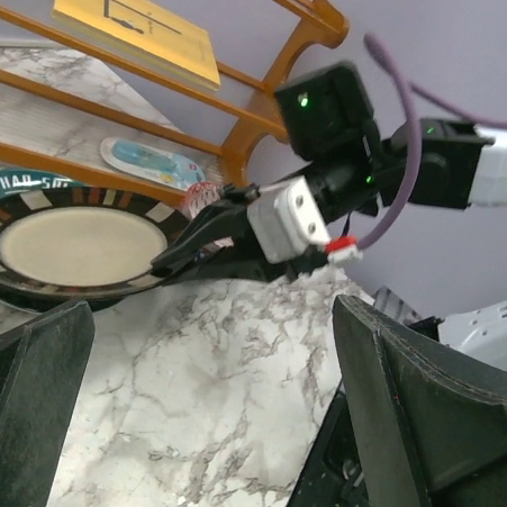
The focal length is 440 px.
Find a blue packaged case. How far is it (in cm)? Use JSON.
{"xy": [151, 161], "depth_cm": 64.4}
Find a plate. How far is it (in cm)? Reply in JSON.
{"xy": [78, 245], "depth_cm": 45.8}
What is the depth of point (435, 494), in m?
0.077
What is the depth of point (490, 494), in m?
0.064
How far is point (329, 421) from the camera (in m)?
0.508
